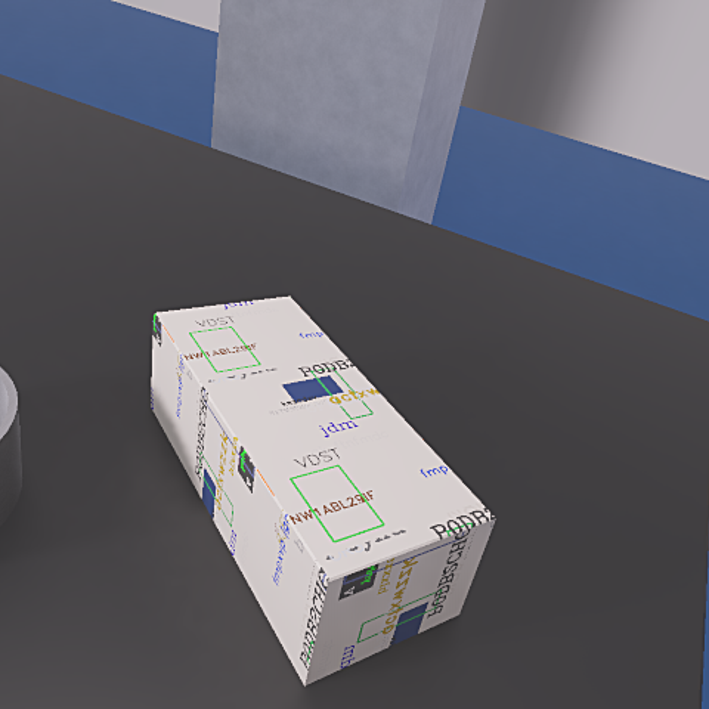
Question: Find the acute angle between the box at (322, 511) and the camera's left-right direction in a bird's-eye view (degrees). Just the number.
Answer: 59

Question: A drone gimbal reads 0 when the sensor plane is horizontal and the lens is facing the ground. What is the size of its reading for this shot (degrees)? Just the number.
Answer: 58

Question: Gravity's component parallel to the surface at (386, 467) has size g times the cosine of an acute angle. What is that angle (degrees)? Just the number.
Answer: 90

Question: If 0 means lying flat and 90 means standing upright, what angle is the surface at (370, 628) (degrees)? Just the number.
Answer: 90

